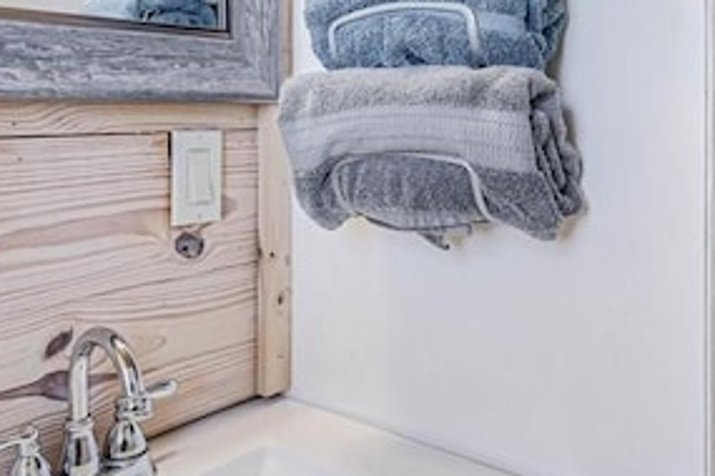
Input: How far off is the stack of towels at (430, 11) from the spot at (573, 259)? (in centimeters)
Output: 31.2cm
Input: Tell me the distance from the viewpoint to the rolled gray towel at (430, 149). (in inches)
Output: 37.0in
